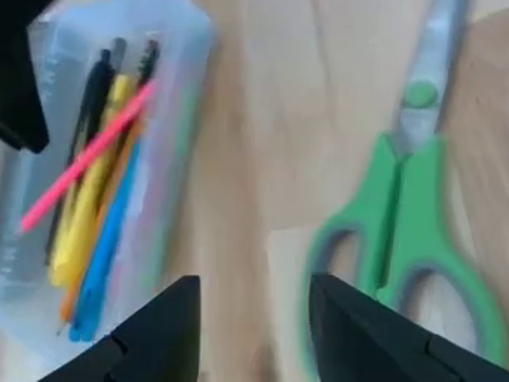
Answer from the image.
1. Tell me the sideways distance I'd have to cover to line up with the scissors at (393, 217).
5.7 centimeters to the right
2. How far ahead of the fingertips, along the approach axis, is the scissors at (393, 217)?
7.2 centimeters
